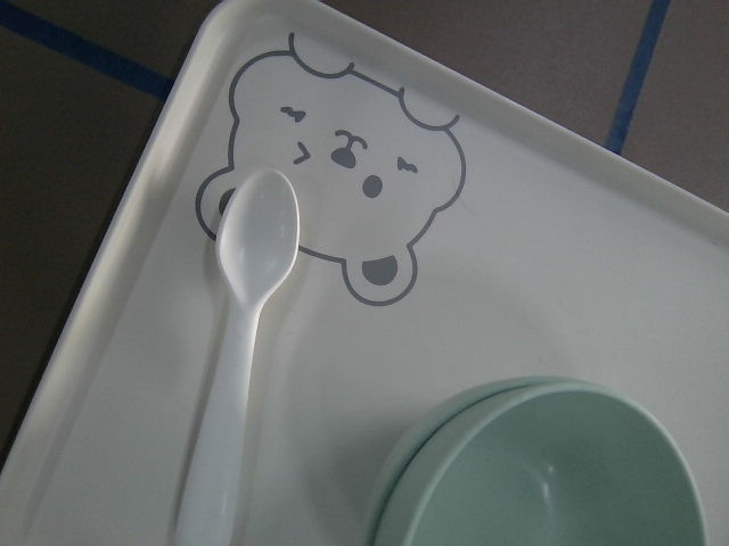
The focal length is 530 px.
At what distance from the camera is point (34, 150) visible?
8.33 inches

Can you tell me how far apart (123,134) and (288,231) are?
79 millimetres

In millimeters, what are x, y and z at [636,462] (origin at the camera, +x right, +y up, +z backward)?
(107, -74, -209)

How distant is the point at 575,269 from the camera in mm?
260

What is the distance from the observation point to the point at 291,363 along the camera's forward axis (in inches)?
8.94

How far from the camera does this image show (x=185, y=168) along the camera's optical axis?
0.221 m

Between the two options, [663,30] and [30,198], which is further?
[663,30]

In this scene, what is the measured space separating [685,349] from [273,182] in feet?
0.728

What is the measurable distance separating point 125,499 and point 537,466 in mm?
172

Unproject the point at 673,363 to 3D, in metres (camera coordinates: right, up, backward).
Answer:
(0.157, -0.044, -0.269)

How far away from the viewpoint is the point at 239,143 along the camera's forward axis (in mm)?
227

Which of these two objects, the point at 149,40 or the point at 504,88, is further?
the point at 504,88

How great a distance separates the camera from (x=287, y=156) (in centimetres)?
23.1

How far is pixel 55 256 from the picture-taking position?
0.211 meters

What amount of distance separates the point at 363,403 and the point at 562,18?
214 millimetres

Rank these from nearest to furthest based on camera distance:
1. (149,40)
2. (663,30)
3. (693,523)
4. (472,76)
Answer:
(693,523)
(149,40)
(472,76)
(663,30)

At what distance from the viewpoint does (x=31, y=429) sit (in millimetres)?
198

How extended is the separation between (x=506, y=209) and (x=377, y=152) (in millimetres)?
68

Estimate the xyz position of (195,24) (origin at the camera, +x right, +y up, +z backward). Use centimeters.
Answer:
(-7.3, 10.8, -22.7)

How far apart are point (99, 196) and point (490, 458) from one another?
0.198m

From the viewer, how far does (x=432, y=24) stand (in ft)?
0.824

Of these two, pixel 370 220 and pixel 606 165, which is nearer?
pixel 370 220

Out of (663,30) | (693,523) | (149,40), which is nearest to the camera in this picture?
(693,523)
